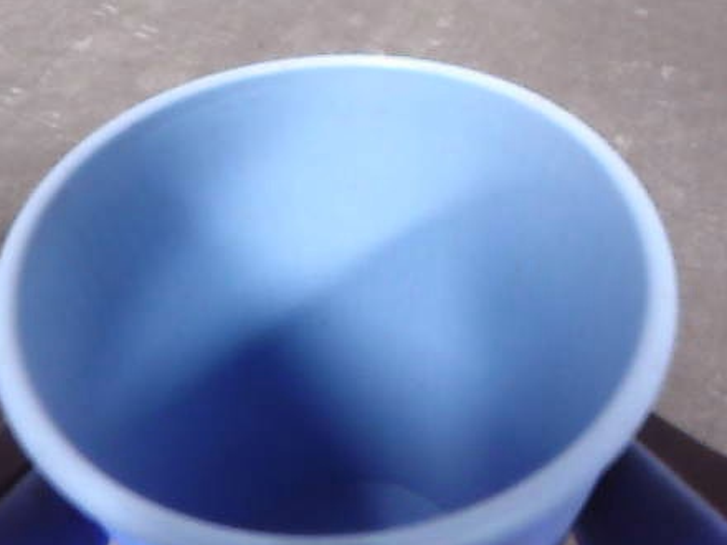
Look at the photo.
- I'd like the distance from the camera to pixel (91,286). Reply in plain English.
- Maybe 3.9in.
- i need the depth for pixel (648,152)
Reply in plain English.
- I'd say 19.2in.
- Say which is more distant from the camera: pixel (237,170) or pixel (303,454). Reply in plain English.
- Farther: pixel (303,454)
